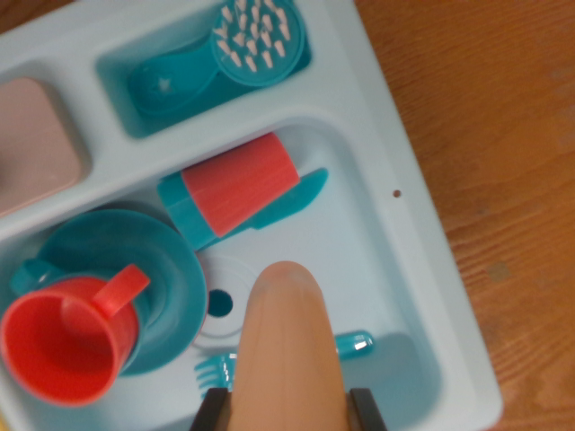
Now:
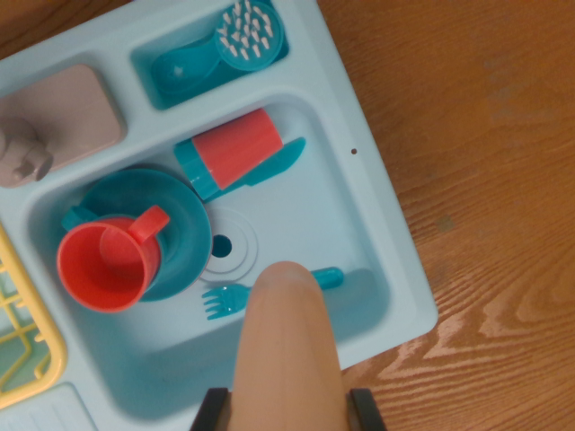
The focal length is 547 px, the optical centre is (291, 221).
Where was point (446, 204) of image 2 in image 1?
[500, 247]
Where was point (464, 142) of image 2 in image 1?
[524, 171]
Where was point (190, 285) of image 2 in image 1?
[180, 355]
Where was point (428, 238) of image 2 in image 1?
[476, 289]
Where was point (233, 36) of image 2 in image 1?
[235, 39]
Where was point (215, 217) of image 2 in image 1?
[211, 268]
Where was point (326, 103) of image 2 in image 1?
[361, 130]
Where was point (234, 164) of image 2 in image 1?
[237, 206]
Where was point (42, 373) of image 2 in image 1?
out of view
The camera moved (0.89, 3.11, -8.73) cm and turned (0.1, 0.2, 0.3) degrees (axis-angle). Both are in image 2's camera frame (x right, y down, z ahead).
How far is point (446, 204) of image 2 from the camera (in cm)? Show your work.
Same point in image 1: (500, 247)
Lens distortion: small
Corrected for the turn = (500, 247) rotated by (-0.1, -0.2, -0.3) degrees = (498, 247)
Parallax in x = 498 - 446 = 52 px
Pixels from centre = 498 - 291 = 207 px
Depth = (focal length × move right - pixels from centre × move ahead) / parallax = (547 × 0.89 - 207 × (-8.73)) / 52 = (486.83 - (-1807.11)) / 52 = 2293.94 / 52 = 44.1 cm
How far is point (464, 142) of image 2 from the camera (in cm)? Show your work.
Same point in image 1: (524, 171)
Lens distortion: small
Corrected for the turn = (524, 171) rotated by (-0.1, -0.2, -0.3) degrees = (521, 171)
Parallax in x = 521 - 464 = 57 px
Pixels from centre = 521 - 291 = 230 px
Depth = (focal length × move right - pixels from centre × move ahead) / parallax = (547 × 0.89 - 230 × (-8.73)) / 57 = (486.83 - (-2007.9)) / 57 = 2494.73 / 57 = 43.8 cm
